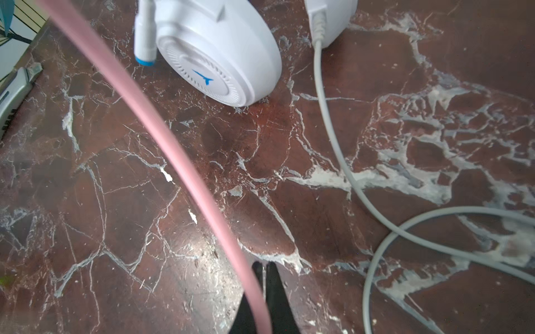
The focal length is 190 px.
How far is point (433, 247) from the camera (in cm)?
12.3
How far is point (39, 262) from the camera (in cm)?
22.9
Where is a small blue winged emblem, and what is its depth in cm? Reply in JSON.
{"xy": [205, 78], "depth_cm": 14.0}
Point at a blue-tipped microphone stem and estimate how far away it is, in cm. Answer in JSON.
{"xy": [145, 38], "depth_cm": 9.6}
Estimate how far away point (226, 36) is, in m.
0.10
